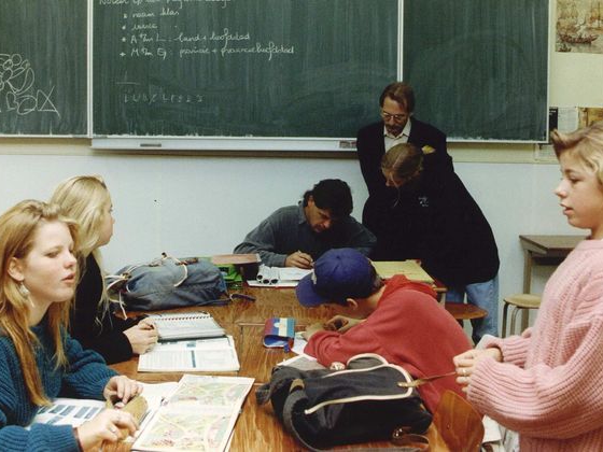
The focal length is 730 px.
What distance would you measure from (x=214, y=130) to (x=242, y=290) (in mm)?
1576

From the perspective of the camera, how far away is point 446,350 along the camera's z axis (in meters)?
2.02

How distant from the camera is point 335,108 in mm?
4464

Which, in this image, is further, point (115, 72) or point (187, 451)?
point (115, 72)

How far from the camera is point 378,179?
13.9ft

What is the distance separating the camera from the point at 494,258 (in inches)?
157

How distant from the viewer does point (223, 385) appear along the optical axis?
1.93 metres

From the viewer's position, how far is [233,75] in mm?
4463

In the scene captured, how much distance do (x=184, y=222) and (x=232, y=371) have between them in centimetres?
268

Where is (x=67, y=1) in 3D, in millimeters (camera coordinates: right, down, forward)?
(-1438, -1378, 4423)

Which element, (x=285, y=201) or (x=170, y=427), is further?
(x=285, y=201)

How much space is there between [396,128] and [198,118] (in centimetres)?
123

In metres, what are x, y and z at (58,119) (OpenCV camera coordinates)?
(-1.51, -0.66, 4.48)

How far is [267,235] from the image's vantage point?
155 inches

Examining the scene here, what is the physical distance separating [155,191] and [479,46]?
2207 millimetres

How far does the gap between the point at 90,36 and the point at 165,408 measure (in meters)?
3.25

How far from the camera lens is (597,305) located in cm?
140

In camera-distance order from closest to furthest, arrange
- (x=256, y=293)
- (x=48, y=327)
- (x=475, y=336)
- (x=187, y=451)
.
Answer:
(x=187, y=451) → (x=48, y=327) → (x=256, y=293) → (x=475, y=336)

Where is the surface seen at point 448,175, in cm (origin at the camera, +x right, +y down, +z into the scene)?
(80, -27, 399)

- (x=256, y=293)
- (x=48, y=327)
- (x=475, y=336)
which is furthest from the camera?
(x=475, y=336)

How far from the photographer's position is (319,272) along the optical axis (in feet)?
7.36

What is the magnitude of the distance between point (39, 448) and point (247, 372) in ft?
2.41

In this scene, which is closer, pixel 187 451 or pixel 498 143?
pixel 187 451
